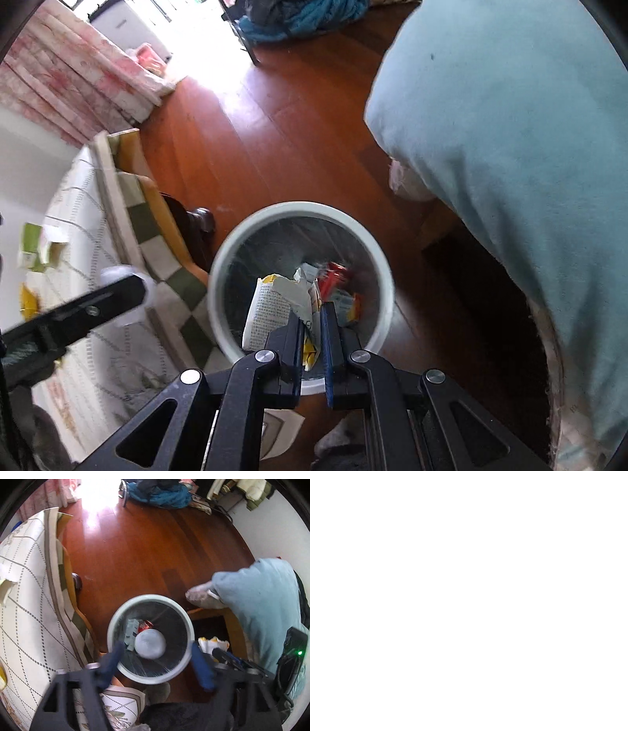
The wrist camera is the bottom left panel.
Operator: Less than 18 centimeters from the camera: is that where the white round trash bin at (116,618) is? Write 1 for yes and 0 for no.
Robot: 0
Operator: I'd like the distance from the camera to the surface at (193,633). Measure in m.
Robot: 0.343 meters, roughly.
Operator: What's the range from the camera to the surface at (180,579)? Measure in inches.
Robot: I'd say 27.8 inches.
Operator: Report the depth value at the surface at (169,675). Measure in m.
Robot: Around 0.307 meters.
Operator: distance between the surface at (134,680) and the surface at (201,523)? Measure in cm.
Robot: Straight line: 137.6 centimeters.
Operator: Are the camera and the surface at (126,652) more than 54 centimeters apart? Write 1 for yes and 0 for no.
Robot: 0
